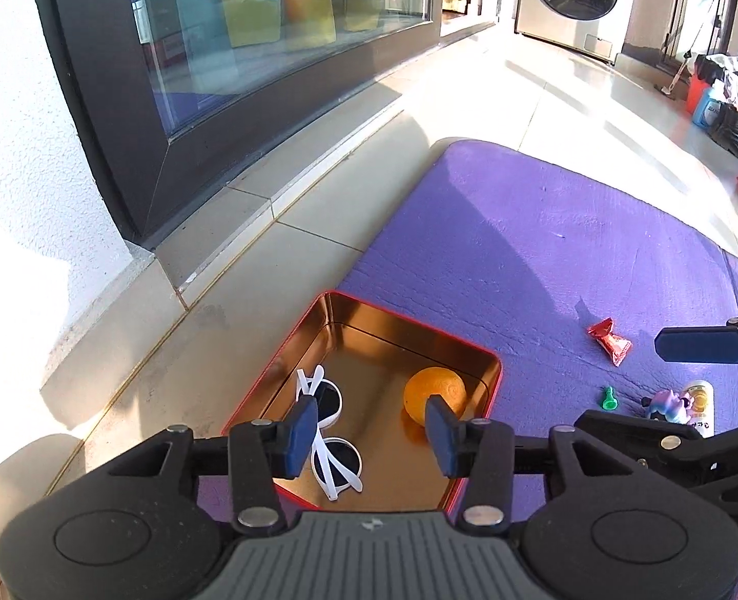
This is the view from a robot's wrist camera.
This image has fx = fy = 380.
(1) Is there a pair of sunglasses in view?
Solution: Yes, a pair of sunglasses is in view.
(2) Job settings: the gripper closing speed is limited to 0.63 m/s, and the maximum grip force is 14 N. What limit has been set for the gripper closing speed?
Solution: The gripper closing speed is limited to 0.63 m/s.
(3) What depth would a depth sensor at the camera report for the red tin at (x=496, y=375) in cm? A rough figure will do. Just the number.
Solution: 32
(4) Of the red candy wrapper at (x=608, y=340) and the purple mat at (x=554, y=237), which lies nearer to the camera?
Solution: red candy wrapper
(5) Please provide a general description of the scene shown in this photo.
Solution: A gripper is positioned above a red-rimmed, copper-coloured tray holding a pair of white-framed sunglasses and a round orange object. The tray rests at the edge of a purple surface, on which several small items lie to the right. Pale floor tiles, a dark-framed window and a front-loading appliance are visible beyond.
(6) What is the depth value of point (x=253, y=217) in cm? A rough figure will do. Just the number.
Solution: 51
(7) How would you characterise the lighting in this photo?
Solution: The scene is lit by strong sunlight, which overexposes parts of the floor and wall and casts distinct shadows.
